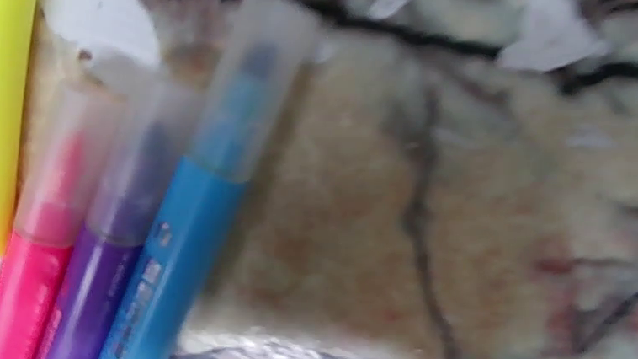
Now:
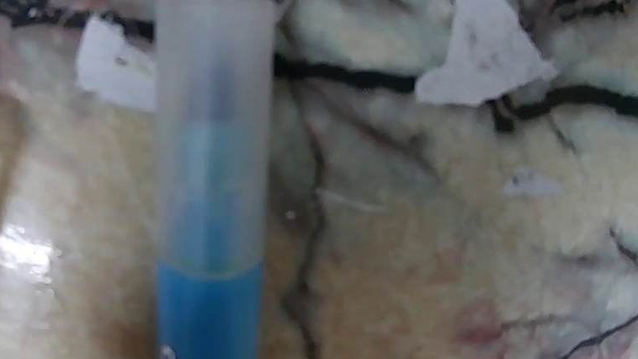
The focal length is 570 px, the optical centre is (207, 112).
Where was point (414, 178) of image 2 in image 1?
[501, 124]
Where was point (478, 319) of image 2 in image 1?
[552, 251]
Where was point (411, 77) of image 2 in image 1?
[496, 48]
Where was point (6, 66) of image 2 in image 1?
[214, 27]
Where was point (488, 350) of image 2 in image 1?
[561, 283]
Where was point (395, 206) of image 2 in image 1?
[487, 145]
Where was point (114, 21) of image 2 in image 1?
[294, 0]
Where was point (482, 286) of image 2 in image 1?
[555, 221]
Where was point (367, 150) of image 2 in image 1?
[466, 100]
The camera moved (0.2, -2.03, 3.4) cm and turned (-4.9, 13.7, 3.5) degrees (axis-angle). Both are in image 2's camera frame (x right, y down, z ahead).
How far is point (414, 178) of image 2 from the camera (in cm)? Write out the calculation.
In image 1: (501, 124)
Lens distortion: too large to triangulate
Depth by eye ≈ 8.3 cm
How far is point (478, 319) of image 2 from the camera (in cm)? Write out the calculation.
In image 1: (552, 251)
Lens distortion: too large to triangulate
Depth by eye ≈ 8.9 cm
